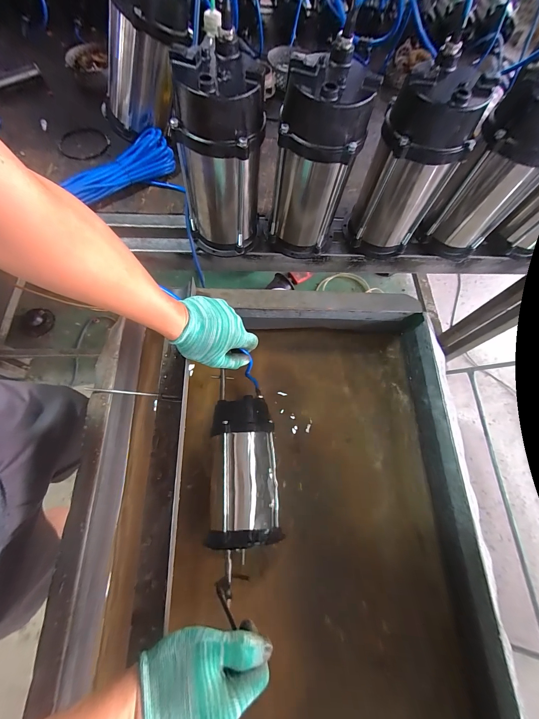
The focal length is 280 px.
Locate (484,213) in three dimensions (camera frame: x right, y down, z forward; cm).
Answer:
(37.8, -25.7, 49.3)

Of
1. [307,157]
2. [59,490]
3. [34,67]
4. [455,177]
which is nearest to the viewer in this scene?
[307,157]

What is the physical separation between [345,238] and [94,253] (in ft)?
1.584

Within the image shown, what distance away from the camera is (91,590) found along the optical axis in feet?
1.260

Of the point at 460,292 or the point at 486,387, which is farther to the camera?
the point at 460,292

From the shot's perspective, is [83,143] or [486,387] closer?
[83,143]

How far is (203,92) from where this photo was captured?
31.4 centimetres

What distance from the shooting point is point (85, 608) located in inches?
14.54

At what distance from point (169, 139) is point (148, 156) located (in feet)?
0.255

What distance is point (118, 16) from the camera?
1.464ft

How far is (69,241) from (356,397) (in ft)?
1.882

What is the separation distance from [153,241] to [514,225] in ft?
2.334

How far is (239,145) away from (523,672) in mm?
1680

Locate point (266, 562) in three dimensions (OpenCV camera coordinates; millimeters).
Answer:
(-5, 373, 514)

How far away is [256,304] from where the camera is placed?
512 millimetres

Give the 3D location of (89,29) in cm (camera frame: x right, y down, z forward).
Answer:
(-49.9, -91.4, 77.5)

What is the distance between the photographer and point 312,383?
23.68 inches

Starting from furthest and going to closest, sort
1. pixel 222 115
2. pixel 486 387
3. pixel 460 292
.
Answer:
1. pixel 460 292
2. pixel 486 387
3. pixel 222 115

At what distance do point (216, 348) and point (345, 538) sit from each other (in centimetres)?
44.0

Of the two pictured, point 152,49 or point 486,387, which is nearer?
point 152,49

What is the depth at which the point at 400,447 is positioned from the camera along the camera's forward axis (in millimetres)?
567

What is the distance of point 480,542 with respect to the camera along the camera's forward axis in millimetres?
398

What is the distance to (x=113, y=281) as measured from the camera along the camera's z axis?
278 millimetres
